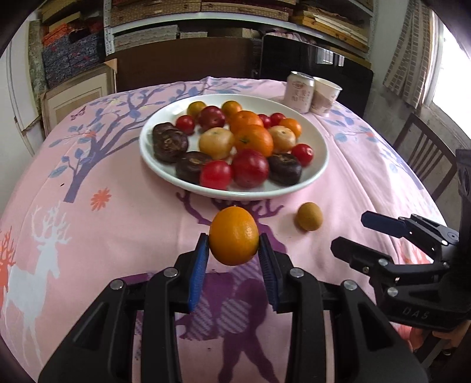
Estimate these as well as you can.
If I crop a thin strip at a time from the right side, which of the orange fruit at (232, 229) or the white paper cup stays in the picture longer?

the orange fruit

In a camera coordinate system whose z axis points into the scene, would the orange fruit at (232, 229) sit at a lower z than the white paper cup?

yes

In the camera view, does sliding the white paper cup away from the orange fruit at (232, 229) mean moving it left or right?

right

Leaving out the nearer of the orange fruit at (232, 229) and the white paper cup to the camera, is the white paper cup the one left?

yes

